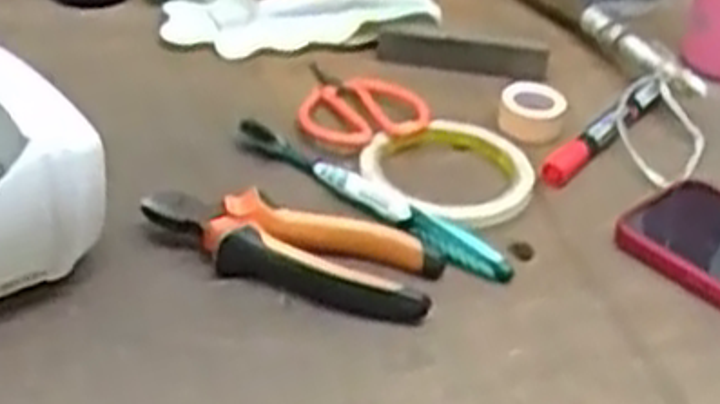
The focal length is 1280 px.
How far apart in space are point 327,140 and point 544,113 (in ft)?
0.434

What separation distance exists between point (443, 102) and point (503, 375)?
0.868ft

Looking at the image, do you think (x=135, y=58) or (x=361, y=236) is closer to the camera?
(x=361, y=236)

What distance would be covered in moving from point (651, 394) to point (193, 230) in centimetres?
23.5

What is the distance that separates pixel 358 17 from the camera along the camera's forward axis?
828 millimetres

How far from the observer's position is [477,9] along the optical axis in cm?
90.8

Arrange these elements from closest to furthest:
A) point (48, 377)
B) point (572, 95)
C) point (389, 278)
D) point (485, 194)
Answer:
point (48, 377), point (389, 278), point (485, 194), point (572, 95)

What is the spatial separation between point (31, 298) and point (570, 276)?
0.268 m

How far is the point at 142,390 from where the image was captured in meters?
0.566

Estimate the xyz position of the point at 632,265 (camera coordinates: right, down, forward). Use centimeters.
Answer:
(14.4, 3.4, 67.3)

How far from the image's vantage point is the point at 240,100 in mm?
825

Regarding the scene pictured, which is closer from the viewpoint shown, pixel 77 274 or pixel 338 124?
pixel 77 274

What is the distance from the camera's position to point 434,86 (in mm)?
823

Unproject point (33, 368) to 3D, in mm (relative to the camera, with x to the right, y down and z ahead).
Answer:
(-145, 74, 572)

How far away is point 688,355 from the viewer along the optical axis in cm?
60.7

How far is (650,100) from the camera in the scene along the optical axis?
0.785 m

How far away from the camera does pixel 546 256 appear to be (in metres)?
0.668

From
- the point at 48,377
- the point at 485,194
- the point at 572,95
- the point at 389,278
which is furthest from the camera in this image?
the point at 572,95

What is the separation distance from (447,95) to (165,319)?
28.4 centimetres

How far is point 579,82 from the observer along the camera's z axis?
833 mm

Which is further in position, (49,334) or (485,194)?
(485,194)

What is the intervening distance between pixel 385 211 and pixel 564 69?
0.725 feet

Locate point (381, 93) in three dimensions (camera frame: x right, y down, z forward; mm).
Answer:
(13, -64, 757)
